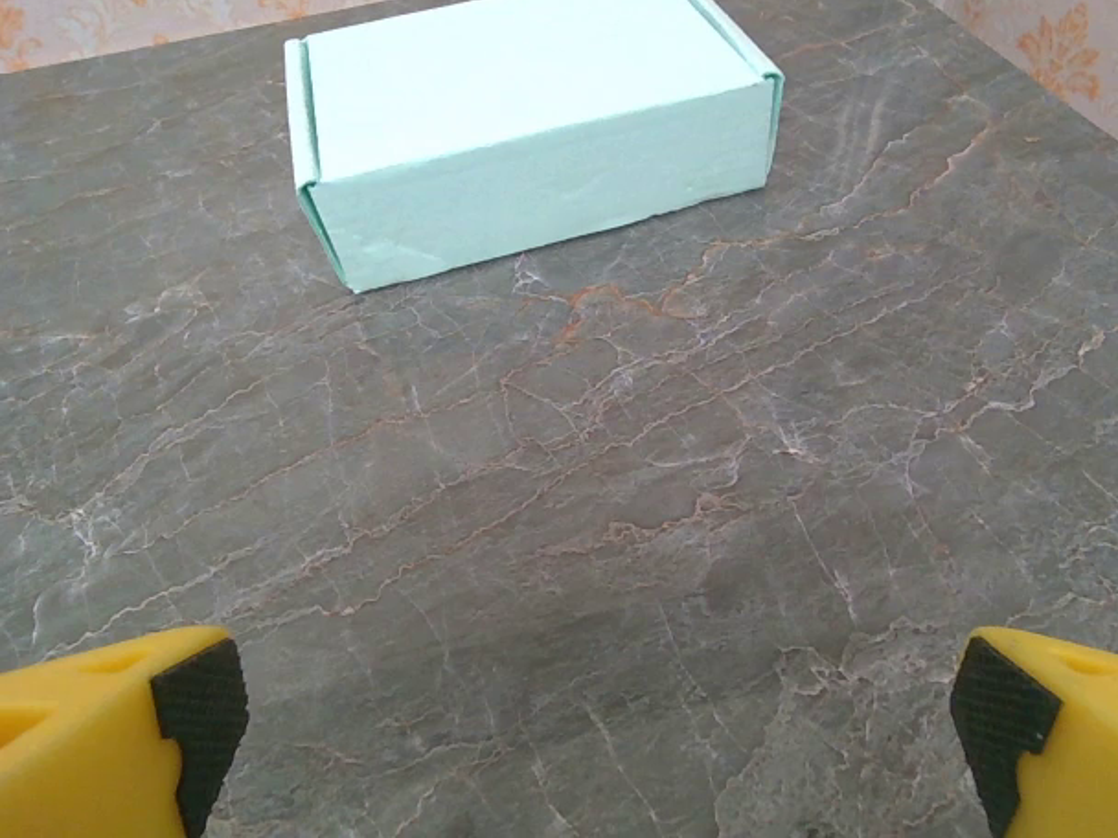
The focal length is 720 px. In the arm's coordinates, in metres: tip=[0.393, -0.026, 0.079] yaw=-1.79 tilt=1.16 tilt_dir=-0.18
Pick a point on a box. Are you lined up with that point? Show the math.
Box: at (471, 131)
Going straight down, the gripper lands at: (630, 776)
Offset right in the picture ≈ -0.040 m
Offset up in the picture ≈ 0.169 m
Picture right, in the arm's axes = (cos(yaw), sin(yaw)) = (cos(-1.79), sin(-1.79)) = (-0.217, -0.976)
Picture up, in the arm's axes = (-sin(yaw), cos(yaw)) = (0.976, -0.217)
Move = offset right · picture right + offset up · picture up = -0.040 · (-0.217, -0.976) + 0.169 · (0.976, -0.217) = (0.174, 0.002) m
Goal = tip + move = (0.393, -0.026) + (0.174, 0.002) = (0.567, -0.024) m
Length of the move = √(0.174² + 0.002²) = 0.174 m
Lined up (within 0.02 m)? 0.174 ≥ 0.02, so no
